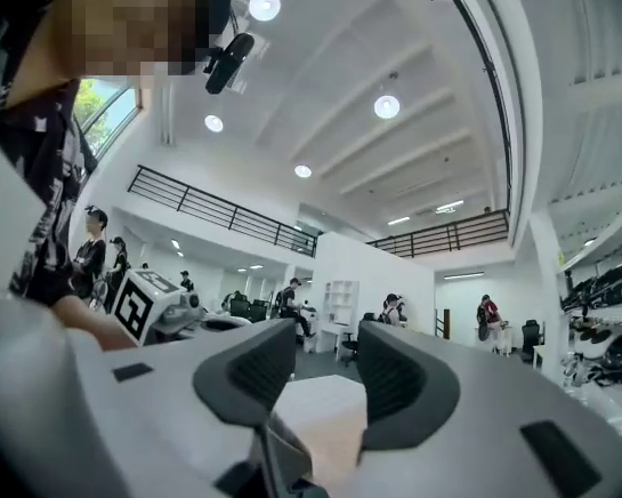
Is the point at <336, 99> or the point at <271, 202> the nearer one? The point at <336, 99>.
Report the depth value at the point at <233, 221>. Approximately 505 centimeters.
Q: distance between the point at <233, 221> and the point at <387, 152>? Approximately 541 centimeters.
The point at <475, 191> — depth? Approximately 445 centimeters.
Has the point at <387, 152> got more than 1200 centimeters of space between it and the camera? Nope.
